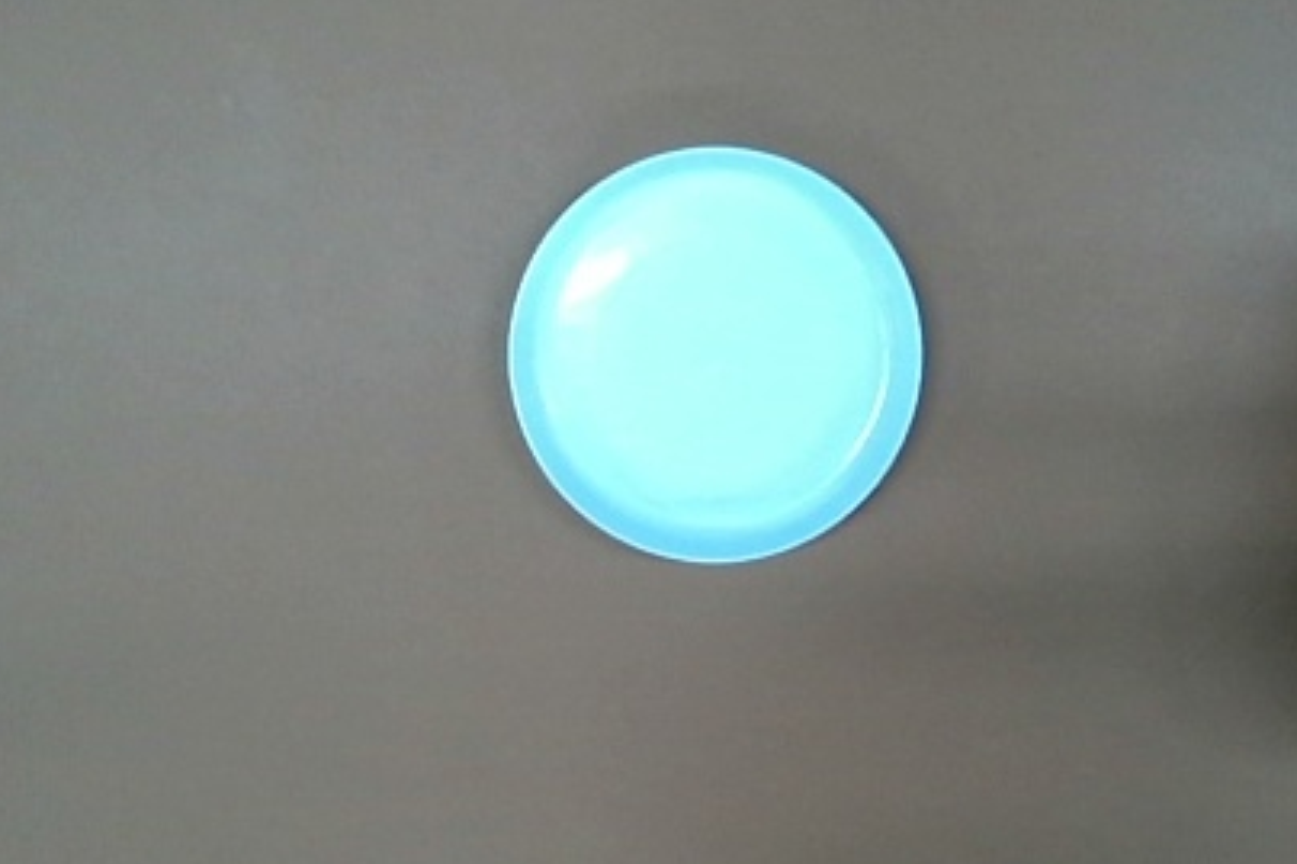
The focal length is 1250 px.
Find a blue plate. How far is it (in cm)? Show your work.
Pixel: (717, 319)
Edge pixels: (508, 354), (919, 354)
Apparent size = 919 − 508 = 411 px
Actual size ≈ 18.6 cm
Distance = focal length × actual size ÷ apparent size = 1250 × 18.6 ÷ 411 = 56.6 cm
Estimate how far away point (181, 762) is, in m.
0.61
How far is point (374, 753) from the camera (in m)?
0.61
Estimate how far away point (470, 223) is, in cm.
57.2
